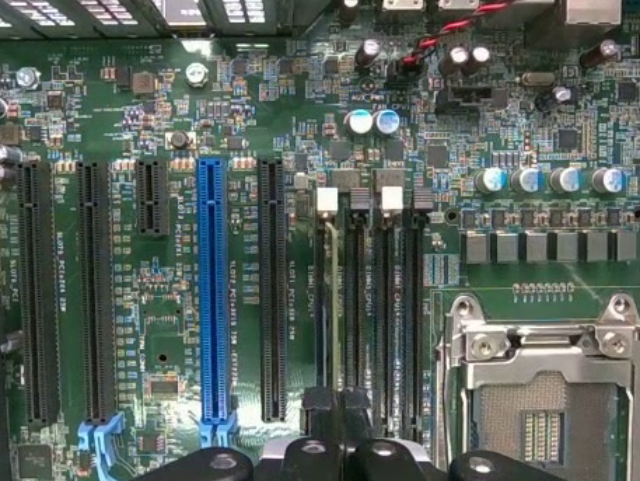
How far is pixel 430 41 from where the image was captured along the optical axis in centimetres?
16.6

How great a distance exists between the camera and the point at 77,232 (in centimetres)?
19.1

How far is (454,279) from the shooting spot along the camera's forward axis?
0.654ft

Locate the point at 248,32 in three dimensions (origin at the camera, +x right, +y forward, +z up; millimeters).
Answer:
(-25, 186, 71)

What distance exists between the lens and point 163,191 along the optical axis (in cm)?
18.7

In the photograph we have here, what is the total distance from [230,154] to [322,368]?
0.082m

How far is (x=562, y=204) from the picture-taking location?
0.200 metres

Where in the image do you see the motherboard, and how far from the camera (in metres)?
(192, 101), 0.189 metres

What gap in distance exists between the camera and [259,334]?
0.645 ft

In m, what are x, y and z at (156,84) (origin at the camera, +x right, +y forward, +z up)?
(-0.057, 0.188, 0.054)

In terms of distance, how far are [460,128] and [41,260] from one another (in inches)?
6.08

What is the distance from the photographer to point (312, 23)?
189 mm

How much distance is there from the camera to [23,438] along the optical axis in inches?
7.71

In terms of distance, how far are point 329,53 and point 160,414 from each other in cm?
14.2

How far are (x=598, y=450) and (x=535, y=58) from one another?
0.467ft
